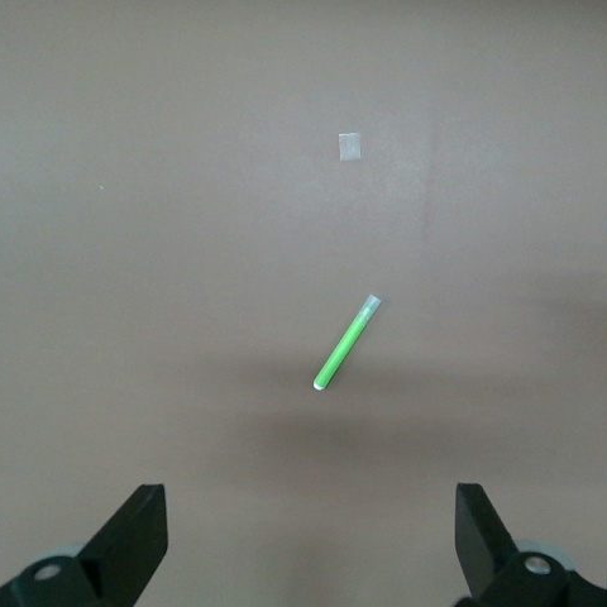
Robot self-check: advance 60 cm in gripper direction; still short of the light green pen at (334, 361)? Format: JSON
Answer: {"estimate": false}
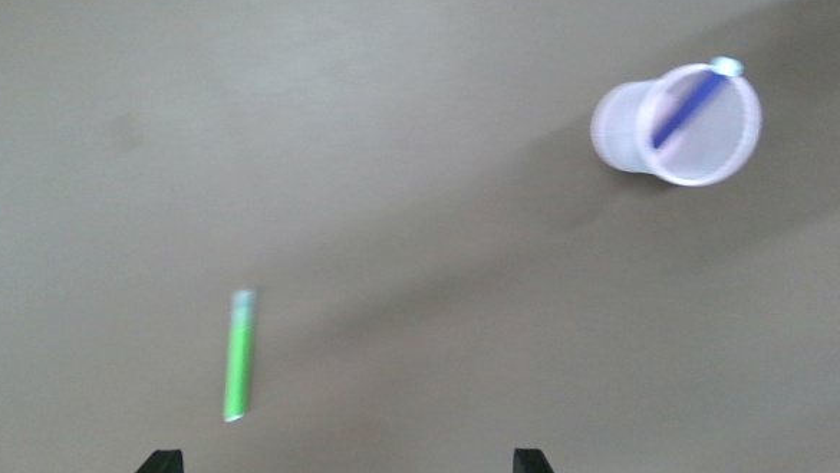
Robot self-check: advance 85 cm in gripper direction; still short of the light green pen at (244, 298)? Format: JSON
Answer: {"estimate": false}
